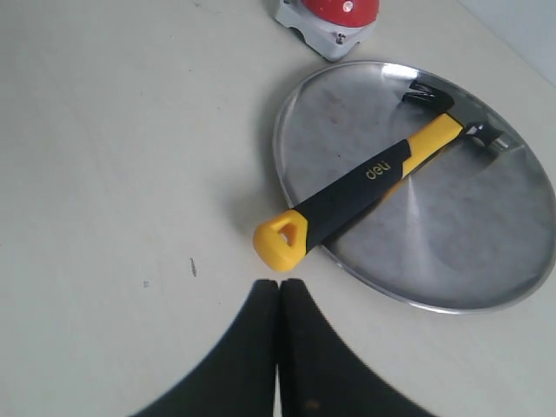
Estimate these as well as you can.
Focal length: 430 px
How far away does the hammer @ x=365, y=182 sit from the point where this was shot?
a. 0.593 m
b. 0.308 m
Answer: b
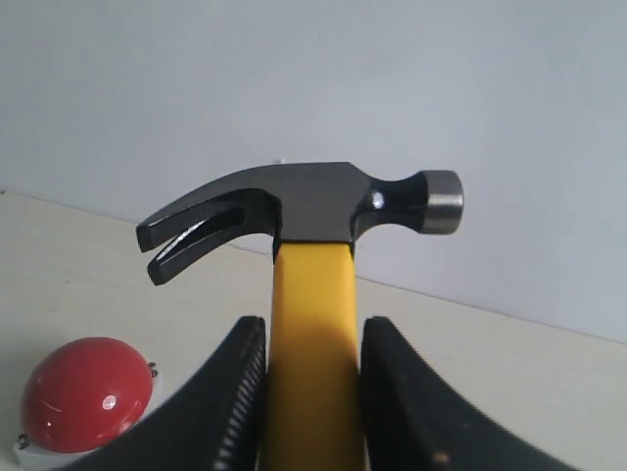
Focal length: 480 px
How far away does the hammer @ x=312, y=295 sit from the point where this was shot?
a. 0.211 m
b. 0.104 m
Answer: b
